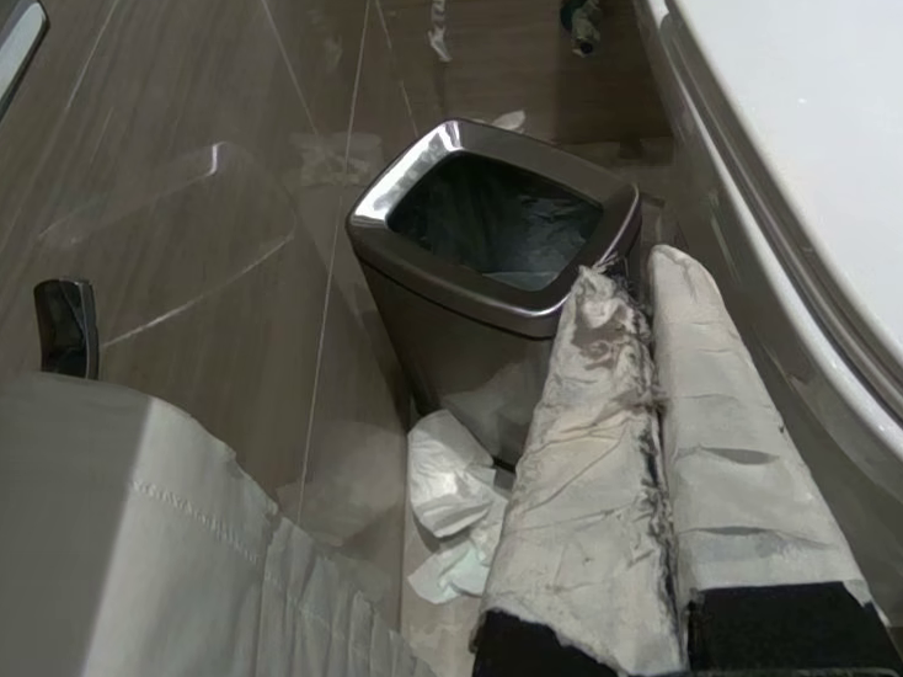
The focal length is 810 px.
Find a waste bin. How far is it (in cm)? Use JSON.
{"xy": [481, 219], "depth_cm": 80.6}
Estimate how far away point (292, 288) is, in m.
0.608
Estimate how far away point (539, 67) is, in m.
1.096
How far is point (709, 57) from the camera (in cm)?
55.2
